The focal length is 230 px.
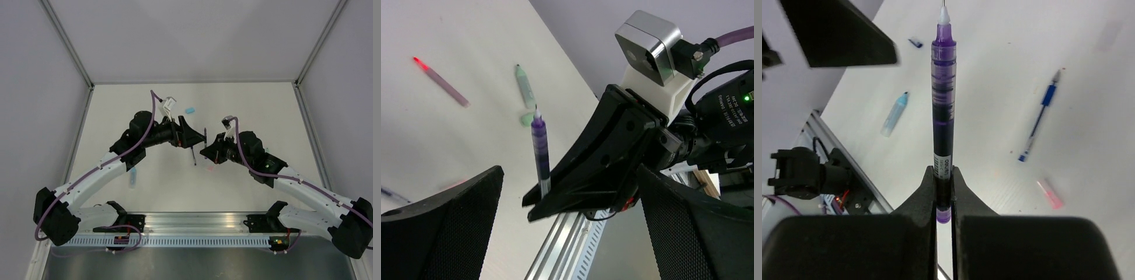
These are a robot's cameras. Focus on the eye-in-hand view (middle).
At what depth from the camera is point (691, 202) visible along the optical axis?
0.275 feet

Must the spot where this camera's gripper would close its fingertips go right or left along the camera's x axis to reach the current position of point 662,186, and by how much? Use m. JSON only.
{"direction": "right", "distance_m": 0.045}

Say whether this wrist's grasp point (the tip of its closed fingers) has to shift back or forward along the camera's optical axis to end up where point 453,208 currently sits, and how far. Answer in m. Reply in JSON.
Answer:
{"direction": "back", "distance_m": 0.061}

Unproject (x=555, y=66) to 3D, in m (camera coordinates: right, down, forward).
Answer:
(-0.041, -0.200, 0.611)

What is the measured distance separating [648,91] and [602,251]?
1.493ft

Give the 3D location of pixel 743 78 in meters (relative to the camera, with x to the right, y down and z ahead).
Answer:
(0.138, -0.050, 0.181)

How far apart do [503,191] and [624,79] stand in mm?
294

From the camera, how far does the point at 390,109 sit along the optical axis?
0.31 m

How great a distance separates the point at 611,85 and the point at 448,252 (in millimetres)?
163

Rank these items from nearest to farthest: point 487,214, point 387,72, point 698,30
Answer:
point 487,214 < point 387,72 < point 698,30

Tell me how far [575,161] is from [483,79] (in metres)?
0.33

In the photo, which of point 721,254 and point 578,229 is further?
point 578,229

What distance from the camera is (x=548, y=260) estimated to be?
418 mm

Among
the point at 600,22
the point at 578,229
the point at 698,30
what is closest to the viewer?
the point at 578,229

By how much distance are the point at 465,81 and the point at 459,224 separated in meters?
0.37

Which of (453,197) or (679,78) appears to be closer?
(453,197)

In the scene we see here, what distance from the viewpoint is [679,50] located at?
0.14 metres

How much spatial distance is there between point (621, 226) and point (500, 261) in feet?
1.16

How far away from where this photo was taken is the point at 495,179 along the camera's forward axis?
134 millimetres

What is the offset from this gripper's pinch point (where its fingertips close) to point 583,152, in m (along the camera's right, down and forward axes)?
(0.012, -0.009, 0.043)

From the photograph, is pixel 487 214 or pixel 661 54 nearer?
pixel 487 214

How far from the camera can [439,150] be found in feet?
1.12

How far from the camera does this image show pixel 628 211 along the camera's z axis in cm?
65.6

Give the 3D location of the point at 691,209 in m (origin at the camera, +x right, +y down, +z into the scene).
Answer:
(0.043, 0.025, 0.081)

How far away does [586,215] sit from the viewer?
51.8 cm

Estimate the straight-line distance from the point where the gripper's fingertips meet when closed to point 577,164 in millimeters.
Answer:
47

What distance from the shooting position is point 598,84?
2.488 ft
